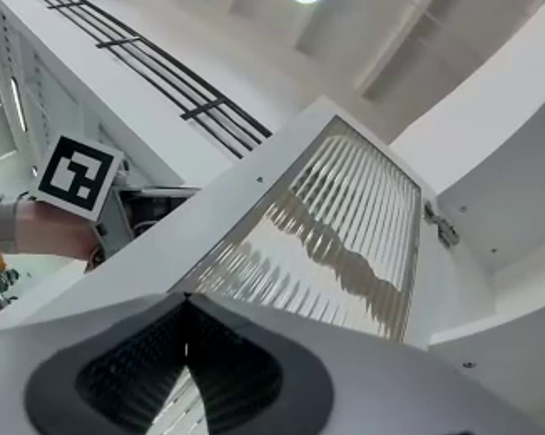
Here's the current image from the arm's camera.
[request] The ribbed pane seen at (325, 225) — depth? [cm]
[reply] 29.3 centimetres
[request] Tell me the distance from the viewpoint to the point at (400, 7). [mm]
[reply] 2952 millimetres
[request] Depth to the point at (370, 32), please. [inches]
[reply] 132.5 inches
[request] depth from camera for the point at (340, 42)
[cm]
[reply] 362.6 centimetres
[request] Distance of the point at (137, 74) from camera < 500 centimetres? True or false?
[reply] true
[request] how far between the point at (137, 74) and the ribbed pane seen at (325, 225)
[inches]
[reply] 109.0 inches
